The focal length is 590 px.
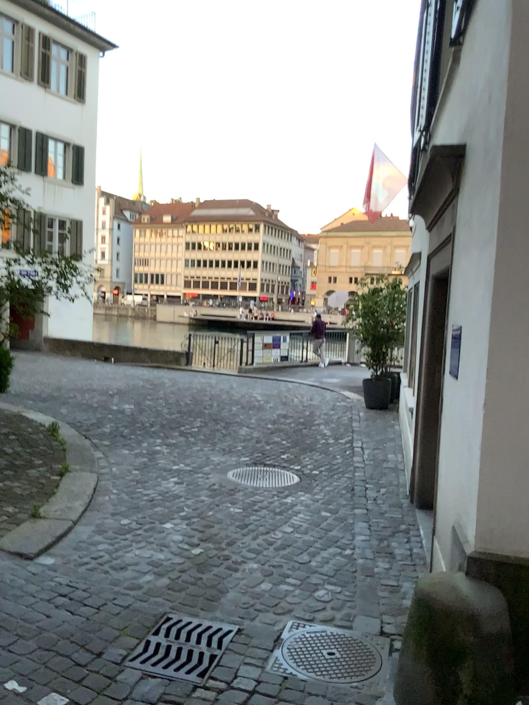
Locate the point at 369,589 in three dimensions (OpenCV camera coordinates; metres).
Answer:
(0.62, 1.43, 3.43)

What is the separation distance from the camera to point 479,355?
2459 mm

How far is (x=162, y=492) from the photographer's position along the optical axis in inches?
189

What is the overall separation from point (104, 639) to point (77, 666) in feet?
0.81

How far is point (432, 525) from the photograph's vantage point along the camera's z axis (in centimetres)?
358

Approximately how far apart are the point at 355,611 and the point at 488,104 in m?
2.59

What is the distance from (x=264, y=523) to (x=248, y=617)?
133 cm

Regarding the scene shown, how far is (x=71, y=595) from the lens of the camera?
120 inches

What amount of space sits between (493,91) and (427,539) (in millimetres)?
3018

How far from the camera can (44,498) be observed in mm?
4344

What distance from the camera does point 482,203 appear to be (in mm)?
2506

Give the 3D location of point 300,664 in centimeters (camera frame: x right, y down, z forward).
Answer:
(17, 143, 263)

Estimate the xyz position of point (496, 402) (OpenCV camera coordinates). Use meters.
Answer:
(0.92, 0.23, 2.32)

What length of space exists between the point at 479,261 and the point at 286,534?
8.24ft

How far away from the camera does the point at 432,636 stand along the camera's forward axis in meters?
2.25

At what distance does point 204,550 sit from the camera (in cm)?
379

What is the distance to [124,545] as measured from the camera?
3.74 m
